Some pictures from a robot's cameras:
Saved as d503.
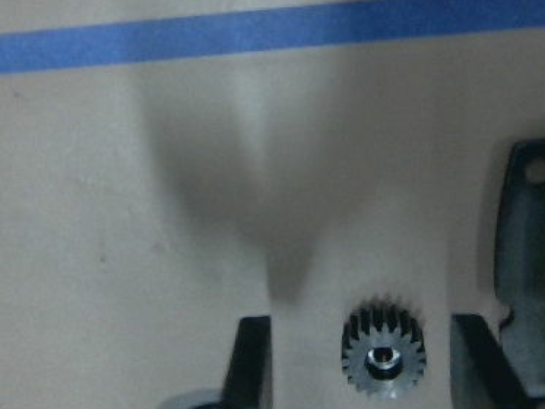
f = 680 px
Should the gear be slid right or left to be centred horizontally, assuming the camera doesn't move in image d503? Left.
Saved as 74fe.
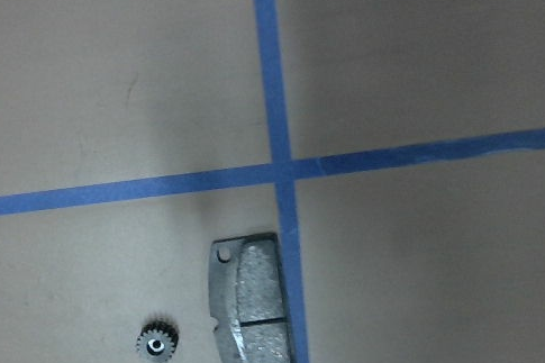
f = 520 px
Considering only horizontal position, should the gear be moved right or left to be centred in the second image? Right.
